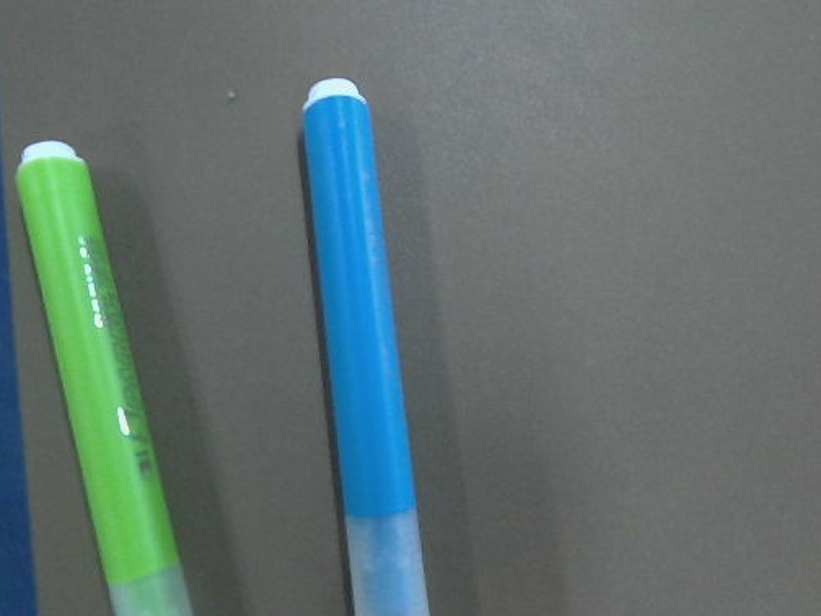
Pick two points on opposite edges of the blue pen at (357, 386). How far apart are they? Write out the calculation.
True size ≈ 1.4 cm
Edges: (332, 390), (402, 381)
Size in pixels = sqrt((402 - 332)^2 + (390 - 381)^2) = 71 px
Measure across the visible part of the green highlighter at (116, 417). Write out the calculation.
True size ≈ 1.5 cm
Edges: (72, 428), (144, 411)
Size in pixels = sqrt((144 - 72)^2 + (428 - 411)^2) = 74 px
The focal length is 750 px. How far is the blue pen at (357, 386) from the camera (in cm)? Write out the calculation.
Distance = focal length * true size / size in pixels = 750 * 1.4 / 71 = 14.8 cm
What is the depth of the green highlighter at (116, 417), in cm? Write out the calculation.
Distance = focal length * true size / size in pixels = 750 * 1.5 / 74 = 15.2 cm
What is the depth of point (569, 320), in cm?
17.2
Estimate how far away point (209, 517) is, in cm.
16.4
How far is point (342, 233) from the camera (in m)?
0.159
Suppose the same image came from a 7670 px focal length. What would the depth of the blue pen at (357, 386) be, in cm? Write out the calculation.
Distance = focal length * true size / size in pixels = 7670 * 1.4 / 71 = 151.2 cm
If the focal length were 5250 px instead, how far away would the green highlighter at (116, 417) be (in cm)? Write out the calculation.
Distance = focal length * true size / size in pixels = 5250 * 1.5 / 74 = 106.4 cm
